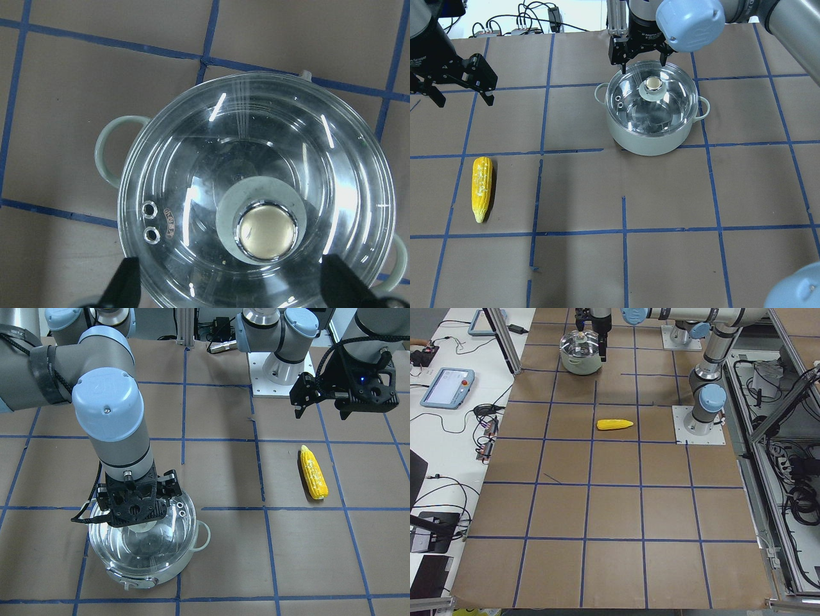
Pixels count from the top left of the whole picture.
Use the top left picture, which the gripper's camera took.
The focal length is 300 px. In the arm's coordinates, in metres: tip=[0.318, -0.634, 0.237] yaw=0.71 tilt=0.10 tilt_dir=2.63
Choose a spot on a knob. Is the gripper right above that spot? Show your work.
Knob: at (266, 229)
Going straight down, the gripper lands at: (225, 233)
Error right in the picture ≈ 0.028 m
Error up in the picture ≈ 0.006 m
Picture right, in the arm's axes = (cos(yaw), sin(yaw)) = (cos(0.71), sin(0.71)) = (0.758, 0.652)
Picture up, in the arm's axes = (-sin(yaw), cos(yaw)) = (-0.652, 0.758)
Move = error right × picture right + error up × picture up = 0.028 × (0.758, 0.652) + 0.006 × (-0.652, 0.758) = (0.017, 0.023) m
Goal = tip + move = (0.318, -0.634) + (0.017, 0.023) = (0.335, -0.611) m
Length of the move = √(0.017² + 0.023²) = 0.029 m
Lined up (within 0.02 m)? 0.029 ≥ 0.02, so no
